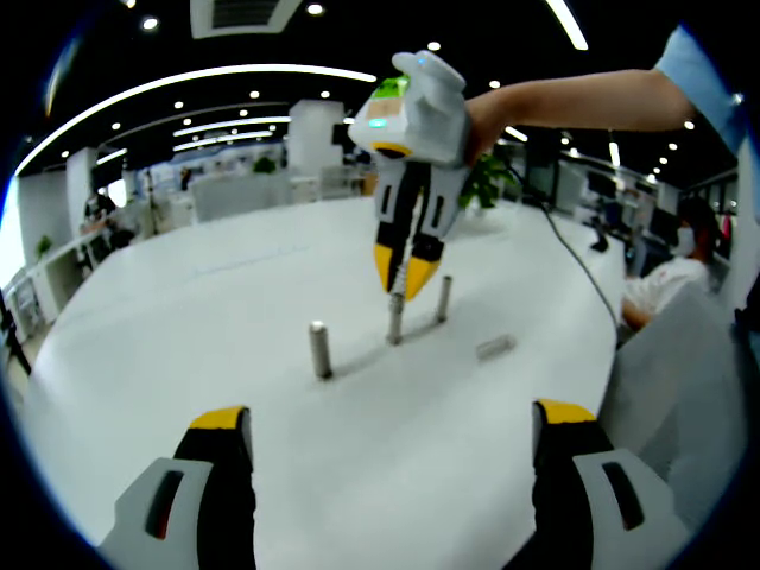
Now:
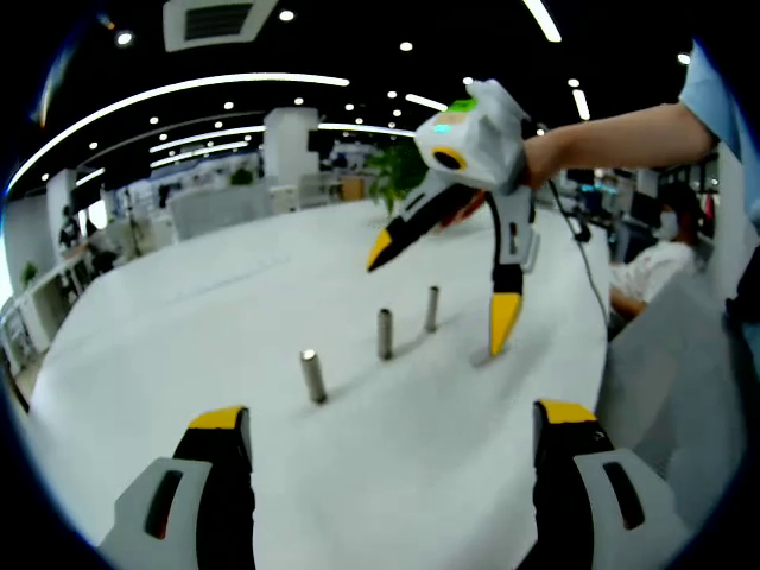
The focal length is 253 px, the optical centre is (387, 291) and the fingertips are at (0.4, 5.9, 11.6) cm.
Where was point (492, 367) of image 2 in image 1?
[500, 361]
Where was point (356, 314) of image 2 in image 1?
[368, 299]
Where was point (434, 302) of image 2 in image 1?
[446, 291]
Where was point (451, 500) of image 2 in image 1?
[449, 489]
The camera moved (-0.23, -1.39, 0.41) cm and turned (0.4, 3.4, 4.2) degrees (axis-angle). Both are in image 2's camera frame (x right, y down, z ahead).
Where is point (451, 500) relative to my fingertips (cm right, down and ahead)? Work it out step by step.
Match in image 1: (449, 489)
Lens distortion: too large to triangulate
Depth by eye ≈ 12.6 cm
Right of the camera ≈ 4.5 cm
Down from the camera ≈ 14.5 cm
Offset = (right, down, depth) - fingertips = (4.5, 14.5, 12.6) - (0.4, 5.9, 11.6) = (4.1, 8.6, 1.0) cm
If I closed now, would that point be between the fingertips? no
